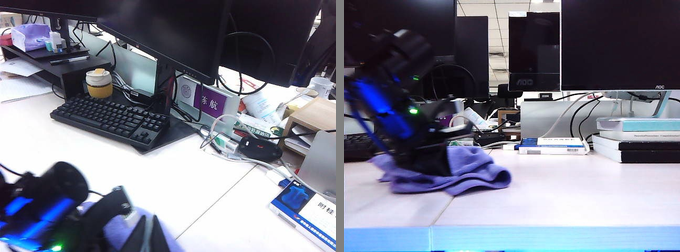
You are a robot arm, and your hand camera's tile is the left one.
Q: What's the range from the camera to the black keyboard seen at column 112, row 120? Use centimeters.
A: 72.2 cm
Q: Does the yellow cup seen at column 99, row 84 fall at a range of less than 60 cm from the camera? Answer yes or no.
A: no
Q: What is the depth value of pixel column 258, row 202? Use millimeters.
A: 551 mm
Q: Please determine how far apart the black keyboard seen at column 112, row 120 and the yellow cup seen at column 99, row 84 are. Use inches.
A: 6.2 in
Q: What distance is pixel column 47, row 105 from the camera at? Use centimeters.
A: 85.3 cm
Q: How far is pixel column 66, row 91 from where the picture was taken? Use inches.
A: 32.2 in
